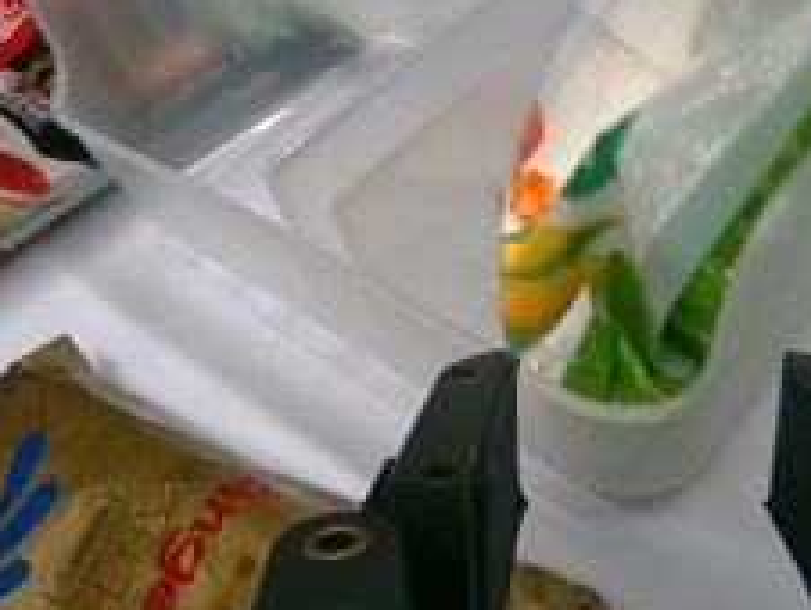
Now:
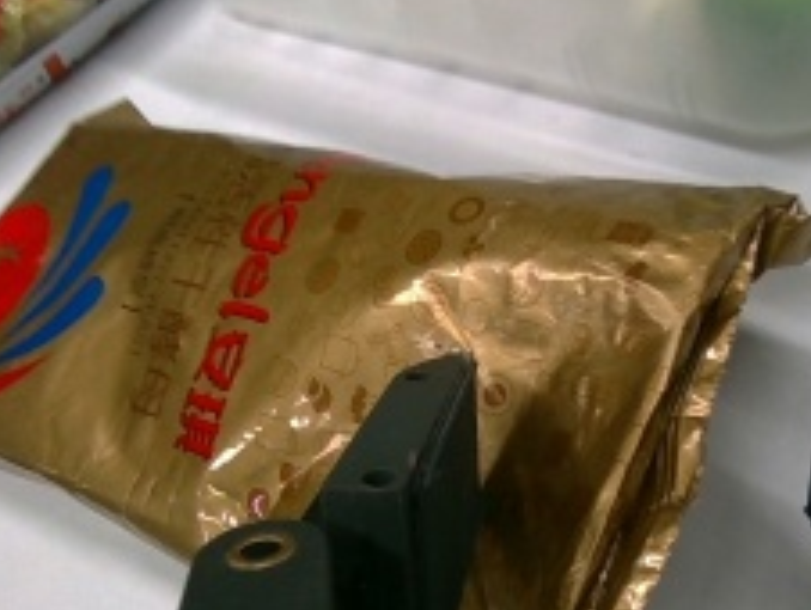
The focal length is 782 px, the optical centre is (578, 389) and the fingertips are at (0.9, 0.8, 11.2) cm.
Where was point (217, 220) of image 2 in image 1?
[136, 533]
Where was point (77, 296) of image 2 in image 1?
[2, 573]
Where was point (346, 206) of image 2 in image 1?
[245, 551]
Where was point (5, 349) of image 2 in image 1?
out of view
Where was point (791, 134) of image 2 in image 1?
[632, 493]
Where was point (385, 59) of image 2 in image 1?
[305, 317]
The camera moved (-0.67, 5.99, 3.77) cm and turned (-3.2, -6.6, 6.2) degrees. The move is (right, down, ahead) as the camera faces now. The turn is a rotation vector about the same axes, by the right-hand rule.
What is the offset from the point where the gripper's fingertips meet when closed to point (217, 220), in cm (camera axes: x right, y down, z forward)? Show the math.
Match in image 1: (136, 533)
Lens distortion: small
Corrected for the turn = (136, 533) rotated by (3.2, 6.6, -6.2) degrees = (266, 521)
Parallax in y = 521 − 220 = 301 px
Pixels from centre = 521 − 389 = 132 px
Depth = (focal length × move down − pixels from centre × move ahead) ÷ parallax = (782 × 5.99 − 132 × 3.77) ÷ 301 = (4684.18 − 497.64) ÷ 301 = 4186.54 ÷ 301 = 13.9 cm
Right of the camera = (x − centre x) × depth ÷ focal length = (217 − 578) × 13.9 ÷ 782 = -6.4 cm
Down from the camera = (y − centre y) × depth ÷ focal length = (220 − 389) × 13.9 ÷ 782 = -3.0 cm
From the fingertips = (right, down, depth) − fingertips = (-6.4, -3.0, 13.9) − (0.9, 0.8, 11.2) = (-7.3, -3.8, 2.7) cm
Would closing now pinch that exact spot? no
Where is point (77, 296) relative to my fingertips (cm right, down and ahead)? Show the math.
Match in image 1: (2, 573)
Lens distortion: small
Corrected for the turn = (2, 573) rotated by (3.2, 6.6, -6.2) degrees = (155, 567)
Parallax in y = 567 − 296 = 271 px
Pixels from centre = 567 − 389 = 178 px
Depth = (focal length × move down − pixels from centre × move ahead) ÷ parallax = (782 × 5.99 − 178 × 3.77) ÷ 271 = (4684.18 − 671.06) ÷ 271 = 4013.12 ÷ 271 = 14.8 cm
Right of the camera = (x − centre x) × depth ÷ focal length = (77 − 578) × 14.8 ÷ 782 = -9.5 cm
Down from the camera = (y − centre y) × depth ÷ focal length = (296 − 389) × 14.8 ÷ 782 = -1.8 cm
From the fingertips = (right, down, depth) − fingertips = (-9.5, -1.8, 14.8) − (0.9, 0.8, 11.2) = (-10.4, -2.6, 3.6) cm
Would closing now pinch that exact spot? no
